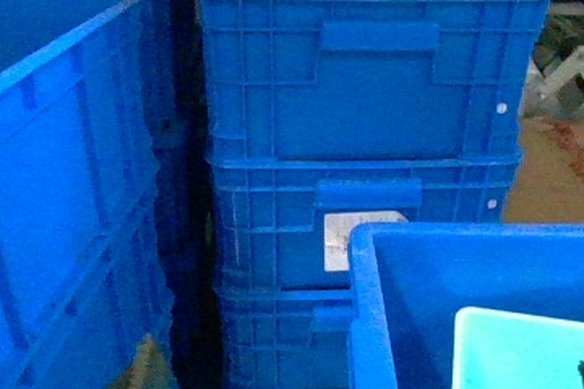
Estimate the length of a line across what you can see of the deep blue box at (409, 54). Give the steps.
Actual size: about 30.1 cm
Edges: (205, 44), (528, 60)
Size in pixels = sqrt((528 - 205)^2 + (60 - 44)^2) = 323 px
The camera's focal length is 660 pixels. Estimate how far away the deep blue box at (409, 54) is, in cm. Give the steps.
Depth = focal length * actual size / size in pixels = 660 * 30.1 / 323 = 61.5 cm
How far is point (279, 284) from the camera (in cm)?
71.6
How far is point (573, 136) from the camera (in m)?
1.049
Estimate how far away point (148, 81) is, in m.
0.628
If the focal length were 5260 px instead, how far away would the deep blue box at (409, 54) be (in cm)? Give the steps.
Depth = focal length * actual size / size in pixels = 5260 * 30.1 / 323 = 490.2 cm
